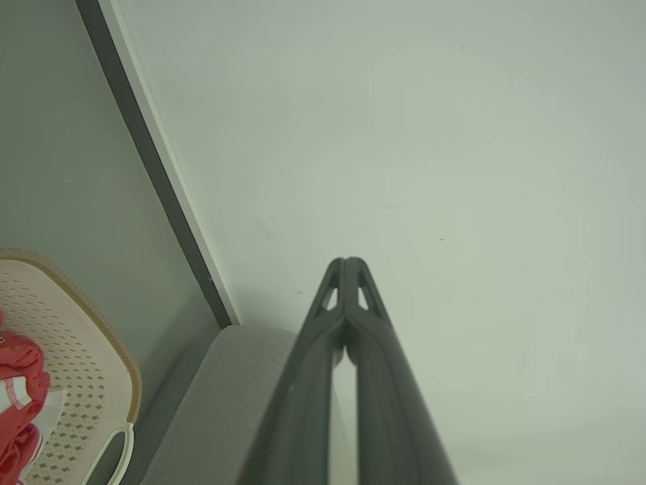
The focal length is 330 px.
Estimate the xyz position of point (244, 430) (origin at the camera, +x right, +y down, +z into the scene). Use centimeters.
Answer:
(-14.0, 33.7, 57.5)

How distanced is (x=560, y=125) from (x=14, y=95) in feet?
2.77

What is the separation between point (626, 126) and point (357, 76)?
1.474ft

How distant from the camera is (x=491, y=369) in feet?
2.46

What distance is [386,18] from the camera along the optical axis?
512mm

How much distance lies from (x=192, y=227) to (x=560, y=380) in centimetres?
94.7

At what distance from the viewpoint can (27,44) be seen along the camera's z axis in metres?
0.49

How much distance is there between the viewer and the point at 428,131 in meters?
0.58

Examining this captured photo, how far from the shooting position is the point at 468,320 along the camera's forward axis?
702mm

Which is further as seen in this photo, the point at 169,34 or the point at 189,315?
the point at 189,315

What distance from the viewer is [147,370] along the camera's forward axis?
67.1 cm

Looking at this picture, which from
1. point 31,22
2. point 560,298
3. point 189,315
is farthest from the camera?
point 189,315

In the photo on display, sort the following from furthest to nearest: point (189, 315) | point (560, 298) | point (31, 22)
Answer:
point (189, 315), point (560, 298), point (31, 22)

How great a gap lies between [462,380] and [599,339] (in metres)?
0.32

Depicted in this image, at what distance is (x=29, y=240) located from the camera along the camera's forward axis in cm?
47.2

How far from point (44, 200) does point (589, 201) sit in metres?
0.89

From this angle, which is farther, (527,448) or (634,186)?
(527,448)

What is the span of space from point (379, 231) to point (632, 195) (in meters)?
0.45

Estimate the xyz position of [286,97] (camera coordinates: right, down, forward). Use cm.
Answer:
(-6.1, -25.4, 58.7)

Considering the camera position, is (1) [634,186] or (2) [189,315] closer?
(1) [634,186]

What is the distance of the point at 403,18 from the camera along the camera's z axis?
50.9cm

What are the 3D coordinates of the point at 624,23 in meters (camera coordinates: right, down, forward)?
(0.459, -0.337, 0.458)

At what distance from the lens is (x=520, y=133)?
1.838ft
